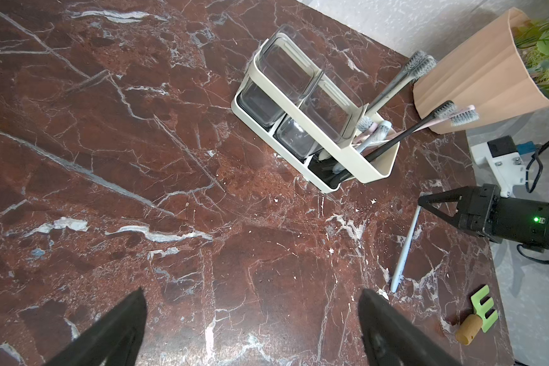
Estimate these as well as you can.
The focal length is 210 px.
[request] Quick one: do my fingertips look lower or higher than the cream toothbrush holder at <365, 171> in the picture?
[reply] The fingertips are lower in the picture.
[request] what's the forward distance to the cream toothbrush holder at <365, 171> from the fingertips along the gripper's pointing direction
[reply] The cream toothbrush holder at <365, 171> is 19.9 cm ahead.
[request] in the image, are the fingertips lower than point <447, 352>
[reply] No.
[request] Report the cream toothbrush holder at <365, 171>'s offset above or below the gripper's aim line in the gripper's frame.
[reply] The TCP, moving up or down in the gripper frame to center on the cream toothbrush holder at <365, 171>, needs to go 3.2 cm down.
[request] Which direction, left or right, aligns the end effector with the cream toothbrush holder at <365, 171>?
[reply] It's right for the cream toothbrush holder at <365, 171>.
